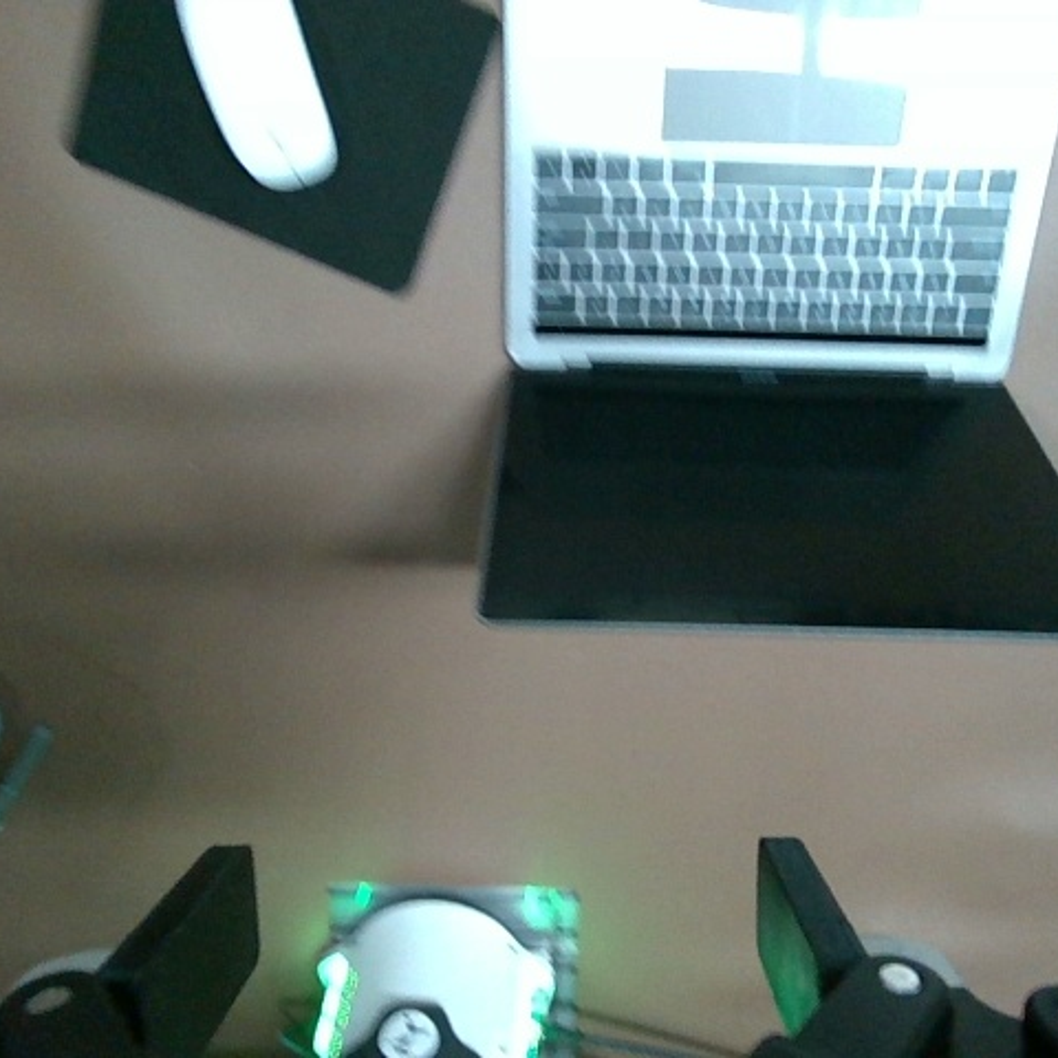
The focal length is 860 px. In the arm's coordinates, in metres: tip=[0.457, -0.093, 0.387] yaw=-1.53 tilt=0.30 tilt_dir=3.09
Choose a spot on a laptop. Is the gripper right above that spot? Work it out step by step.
Laptop: pixel (774, 199)
Spot straight below the gripper: (559, 418)
Offset right in the picture ≈ 0.123 m
Offset up in the picture ≈ 0.114 m
Picture right, in the arm's axes = (cos(yaw), sin(yaw)) = (cos(-1.53), sin(-1.53)) = (0.041, -0.999)
Picture up, in the arm's axes = (-sin(yaw), cos(yaw)) = (0.999, 0.041)
Move = offset right · picture right + offset up · picture up = 0.123 · (0.041, -0.999) + 0.114 · (0.999, 0.041) = (0.119, -0.118) m
Target = tip + move = (0.457, -0.093) + (0.119, -0.118) = (0.576, -0.211) m
Distance to move = √(0.119² + (-0.118)²) = 0.168 m
Lined up (within 0.02 m)? 0.168 ≥ 0.02, so no
